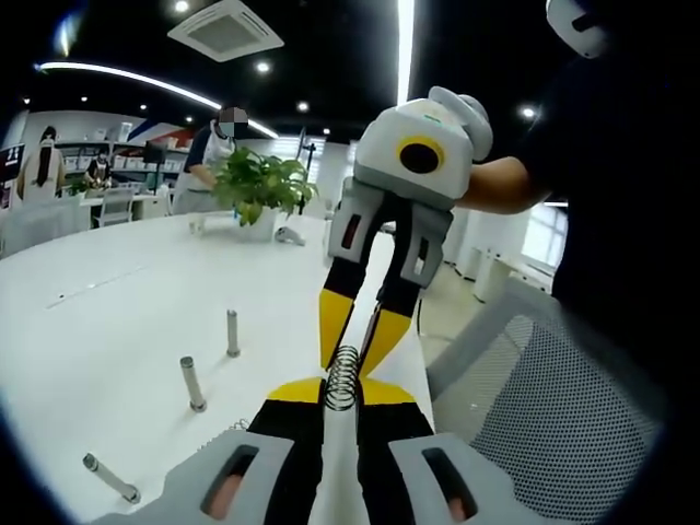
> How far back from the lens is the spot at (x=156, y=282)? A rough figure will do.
33cm.
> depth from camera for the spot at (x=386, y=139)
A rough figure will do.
11cm.
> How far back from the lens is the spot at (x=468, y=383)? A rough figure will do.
24cm.
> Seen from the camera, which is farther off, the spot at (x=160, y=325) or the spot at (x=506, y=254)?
The spot at (x=506, y=254).
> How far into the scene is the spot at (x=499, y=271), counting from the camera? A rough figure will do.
302cm.
